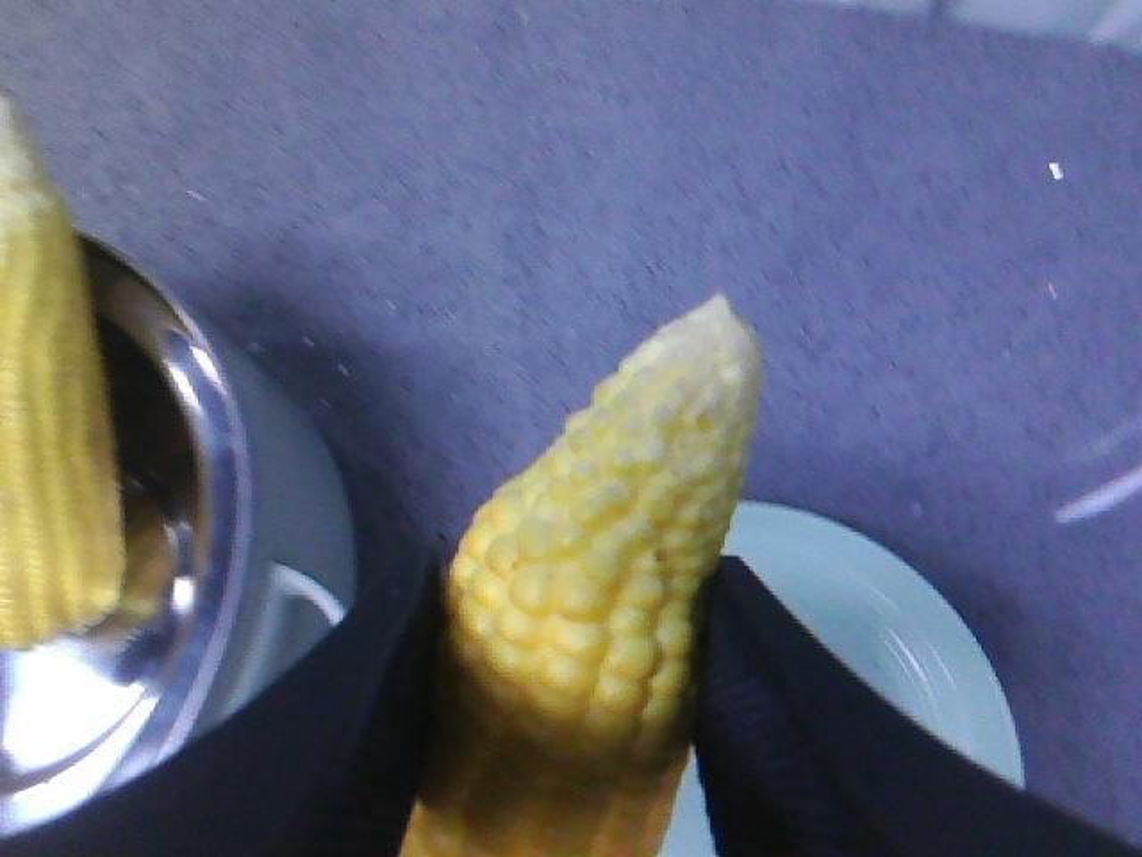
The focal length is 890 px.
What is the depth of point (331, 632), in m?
0.094
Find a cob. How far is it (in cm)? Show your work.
Position in the image: (607, 518)
Endpoints: (456, 554), (699, 603)
Size in the image = sqrt((699 - 456)^2 + (603 - 554)^2) = 248 px
Physical size ≈ 3.0 cm
Depth = focal length * physical size / size in the image = 890 * 3.0 / 248 = 10.8 cm
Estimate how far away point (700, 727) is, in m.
0.111
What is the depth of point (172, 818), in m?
0.062
